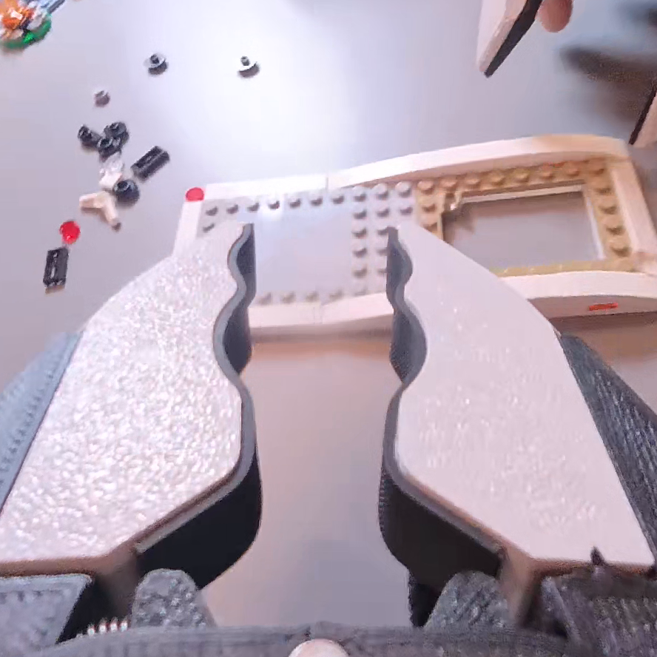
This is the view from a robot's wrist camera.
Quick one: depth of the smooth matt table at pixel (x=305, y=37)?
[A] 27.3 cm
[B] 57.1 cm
A
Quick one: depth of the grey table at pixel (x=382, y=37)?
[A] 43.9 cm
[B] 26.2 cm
B
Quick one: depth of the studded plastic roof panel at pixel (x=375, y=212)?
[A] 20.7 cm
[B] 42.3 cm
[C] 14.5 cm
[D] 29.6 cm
A
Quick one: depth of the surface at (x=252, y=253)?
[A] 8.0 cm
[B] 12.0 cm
B
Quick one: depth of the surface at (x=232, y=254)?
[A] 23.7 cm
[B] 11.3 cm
B
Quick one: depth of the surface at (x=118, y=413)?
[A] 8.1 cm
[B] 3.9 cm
A
